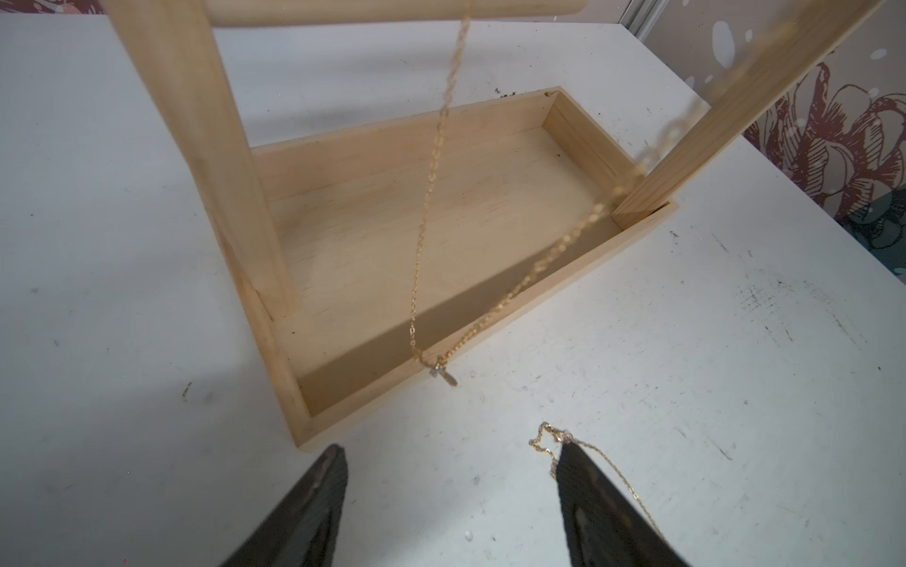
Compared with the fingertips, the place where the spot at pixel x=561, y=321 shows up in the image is higher.
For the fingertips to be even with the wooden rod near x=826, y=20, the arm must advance 12.9 centimetres.
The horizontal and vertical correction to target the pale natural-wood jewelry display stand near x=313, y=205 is 9.3 centimetres to the left and 3.1 centimetres up.
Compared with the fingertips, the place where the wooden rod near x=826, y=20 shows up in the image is higher.
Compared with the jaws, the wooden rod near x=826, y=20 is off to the right.
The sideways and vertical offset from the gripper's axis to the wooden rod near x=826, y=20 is 18.4 centimetres to the right and 12.3 centimetres up.
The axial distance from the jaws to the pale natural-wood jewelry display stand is 15.0 centimetres.
